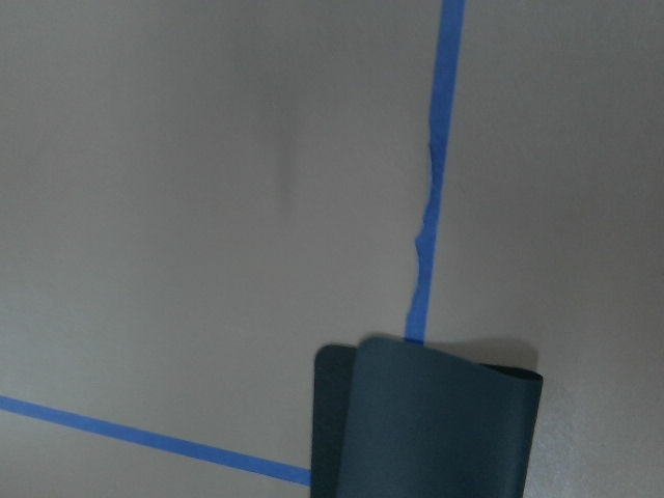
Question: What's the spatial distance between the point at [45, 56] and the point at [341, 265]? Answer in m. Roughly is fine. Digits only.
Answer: 0.21

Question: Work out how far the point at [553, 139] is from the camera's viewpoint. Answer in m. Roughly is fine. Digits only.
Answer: 0.21

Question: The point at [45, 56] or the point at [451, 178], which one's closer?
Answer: point at [451, 178]

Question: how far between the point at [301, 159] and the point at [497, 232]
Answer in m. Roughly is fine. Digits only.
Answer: 0.10

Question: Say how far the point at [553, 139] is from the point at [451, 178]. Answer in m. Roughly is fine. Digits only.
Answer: 0.05

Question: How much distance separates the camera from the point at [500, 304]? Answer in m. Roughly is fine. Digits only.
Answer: 0.23

